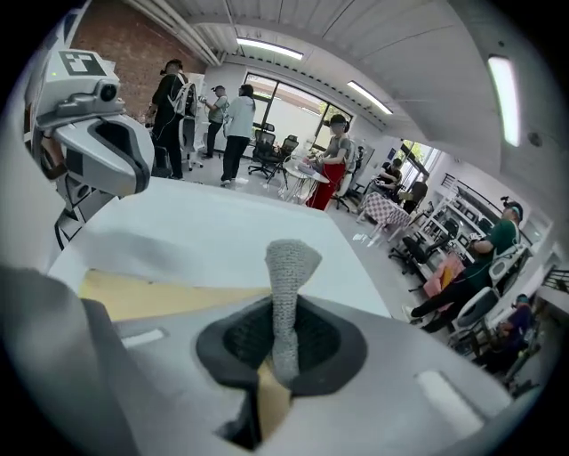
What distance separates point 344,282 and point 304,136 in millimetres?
4627

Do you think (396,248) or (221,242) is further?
(396,248)

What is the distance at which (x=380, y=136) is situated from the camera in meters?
3.596

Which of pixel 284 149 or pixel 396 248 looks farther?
pixel 284 149

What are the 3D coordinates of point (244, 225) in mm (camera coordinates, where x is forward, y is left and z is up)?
(274, 85, 0)

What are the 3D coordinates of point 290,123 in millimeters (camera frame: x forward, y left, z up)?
(3488, -147, 3121)

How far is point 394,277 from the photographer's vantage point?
1.678 metres

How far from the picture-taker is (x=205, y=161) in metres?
2.761

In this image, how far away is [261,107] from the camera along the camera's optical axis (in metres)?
3.123

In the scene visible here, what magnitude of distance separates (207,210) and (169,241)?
10.8 centimetres

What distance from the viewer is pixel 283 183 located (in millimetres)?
3174

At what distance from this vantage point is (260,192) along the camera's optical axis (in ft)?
8.119

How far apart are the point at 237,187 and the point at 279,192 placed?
0.855 meters

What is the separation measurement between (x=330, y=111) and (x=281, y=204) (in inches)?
187.49

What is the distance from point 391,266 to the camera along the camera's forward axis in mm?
1892

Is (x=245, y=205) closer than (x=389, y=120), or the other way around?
(x=245, y=205)

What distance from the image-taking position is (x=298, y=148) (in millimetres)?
3932

